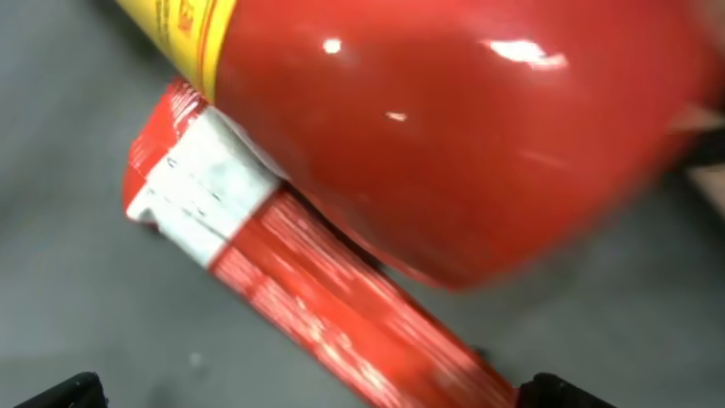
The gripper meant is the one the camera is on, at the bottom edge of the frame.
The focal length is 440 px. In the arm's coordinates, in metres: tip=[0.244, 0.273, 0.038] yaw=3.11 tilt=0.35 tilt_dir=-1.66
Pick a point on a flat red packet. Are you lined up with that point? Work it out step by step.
Flat red packet: at (318, 296)
Where the gripper would land: (313, 362)
Gap right in the image ~ 0.001 m
Gap up in the image ~ 0.020 m
Image right, in the arm's axes = (cos(yaw), sin(yaw)) = (cos(3.11), sin(3.11)) = (-1.000, 0.032)
Image up, in the arm's axes = (-sin(yaw), cos(yaw)) = (-0.032, -1.000)
Move = gap right * image right + gap up * image up = 0.001 * (-1.000, 0.032) + 0.020 * (-0.032, -1.000) = (-0.002, -0.020) m
New position = tip + move = (0.244, 0.273) + (-0.002, -0.020) = (0.242, 0.253) m
Length of the move = sqrt((-0.002)**2 + (-0.020)**2) = 0.02010 m
Lined up (within 0.02 m)? 0.02010 >= 0.02, so no
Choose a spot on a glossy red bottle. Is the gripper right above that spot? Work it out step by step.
Glossy red bottle: at (453, 121)
Where the gripper would land: (313, 362)
Gap right in the image ~ 0.015 m
Gap up in the image ~ 0.053 m
Image right, in the arm's axes = (cos(yaw), sin(yaw)) = (cos(3.11), sin(3.11)) = (-1.000, 0.032)
Image up, in the arm's axes = (-sin(yaw), cos(yaw)) = (-0.032, -1.000)
Move = gap right * image right + gap up * image up = 0.015 * (-1.000, 0.032) + 0.053 * (-0.032, -1.000) = (-0.017, -0.053) m
New position = tip + move = (0.244, 0.273) + (-0.017, -0.053) = (0.227, 0.220) m
Length of the move = sqrt((-0.017)**2 + (-0.053)**2) = 0.056 m
Lined up (within 0.02 m)? 0.056 >= 0.02, so no
